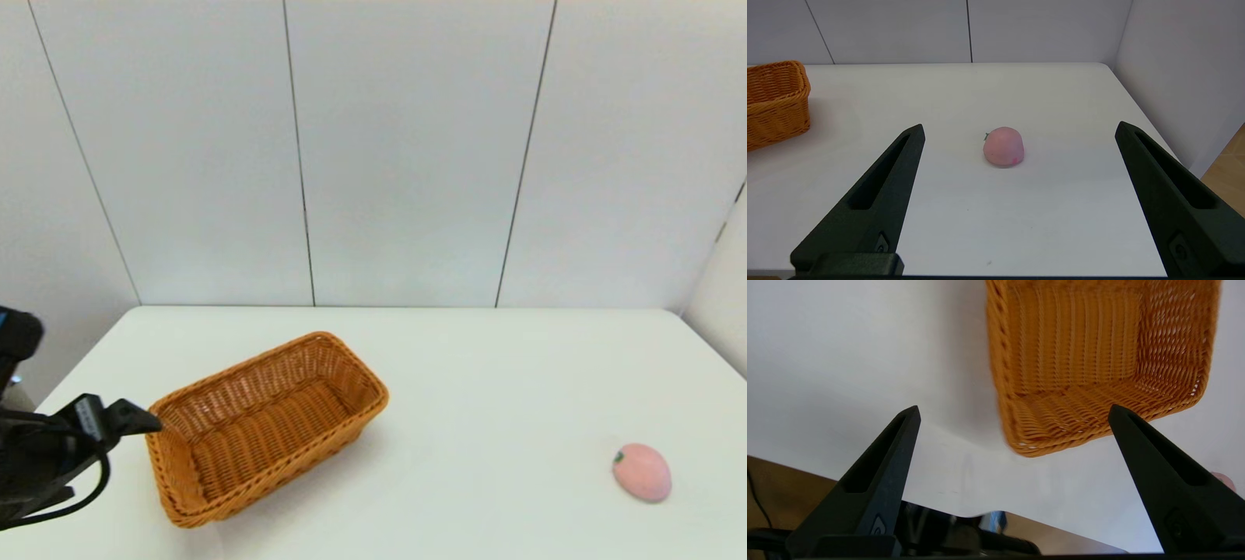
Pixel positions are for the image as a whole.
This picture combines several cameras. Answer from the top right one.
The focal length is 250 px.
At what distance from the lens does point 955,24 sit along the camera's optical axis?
0.62 metres

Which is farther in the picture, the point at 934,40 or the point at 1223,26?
the point at 934,40

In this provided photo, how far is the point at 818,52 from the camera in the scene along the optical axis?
0.67m

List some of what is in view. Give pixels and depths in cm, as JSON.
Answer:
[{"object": "peach", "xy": [1004, 146], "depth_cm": 34.0}]

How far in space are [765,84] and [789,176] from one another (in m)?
0.27

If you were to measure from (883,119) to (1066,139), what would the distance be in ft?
1.09

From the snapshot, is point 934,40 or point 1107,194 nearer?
point 1107,194

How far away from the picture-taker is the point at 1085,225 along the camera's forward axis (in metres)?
0.29

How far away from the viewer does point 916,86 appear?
0.57 m

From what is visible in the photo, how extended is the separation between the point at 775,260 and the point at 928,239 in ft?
0.52

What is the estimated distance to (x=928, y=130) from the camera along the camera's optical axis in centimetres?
43.8

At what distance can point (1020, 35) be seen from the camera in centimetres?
63.5

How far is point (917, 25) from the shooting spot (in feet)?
2.05

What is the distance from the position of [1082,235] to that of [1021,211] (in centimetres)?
7.4

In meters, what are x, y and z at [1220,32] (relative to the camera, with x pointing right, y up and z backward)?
(0.317, 0.154, -0.355)

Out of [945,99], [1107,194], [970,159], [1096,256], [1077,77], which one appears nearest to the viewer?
[1096,256]

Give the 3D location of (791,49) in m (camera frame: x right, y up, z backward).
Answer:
(-0.551, 0.246, -0.670)

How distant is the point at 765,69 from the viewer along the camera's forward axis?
1.614 feet
